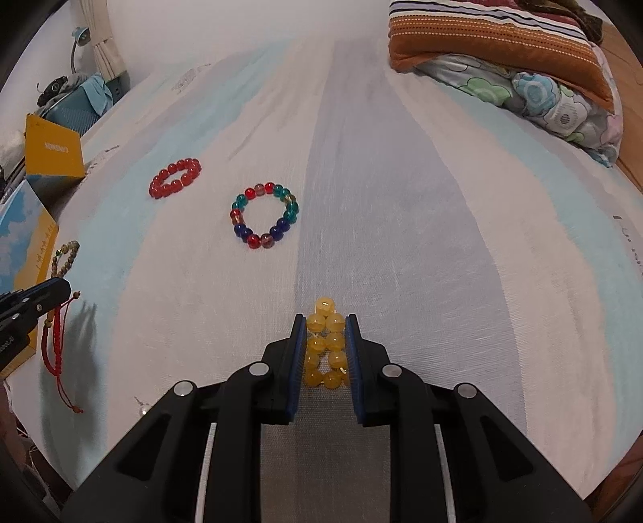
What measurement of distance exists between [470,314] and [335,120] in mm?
296

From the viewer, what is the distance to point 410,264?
16.4 centimetres

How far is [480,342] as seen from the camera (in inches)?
5.10

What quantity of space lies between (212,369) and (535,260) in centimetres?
26.2

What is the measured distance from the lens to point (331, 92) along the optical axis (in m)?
0.40

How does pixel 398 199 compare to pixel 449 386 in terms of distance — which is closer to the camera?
pixel 449 386

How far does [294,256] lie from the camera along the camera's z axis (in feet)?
0.56

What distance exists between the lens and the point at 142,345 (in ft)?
0.43

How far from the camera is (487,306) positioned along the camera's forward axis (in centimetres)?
14.2

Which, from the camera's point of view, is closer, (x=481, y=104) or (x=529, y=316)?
(x=529, y=316)

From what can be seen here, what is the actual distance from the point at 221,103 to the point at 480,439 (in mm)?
587

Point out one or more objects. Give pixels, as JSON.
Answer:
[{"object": "yellow bead bracelet", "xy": [326, 346]}]

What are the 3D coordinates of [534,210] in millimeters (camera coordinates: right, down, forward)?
(225, -56, 196)

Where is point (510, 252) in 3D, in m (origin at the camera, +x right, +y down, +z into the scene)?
(0.153, -0.009, 0.167)

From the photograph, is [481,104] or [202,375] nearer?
[202,375]

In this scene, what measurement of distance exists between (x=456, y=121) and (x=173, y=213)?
427 millimetres

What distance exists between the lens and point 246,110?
0.36 meters

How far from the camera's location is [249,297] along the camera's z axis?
15.2cm
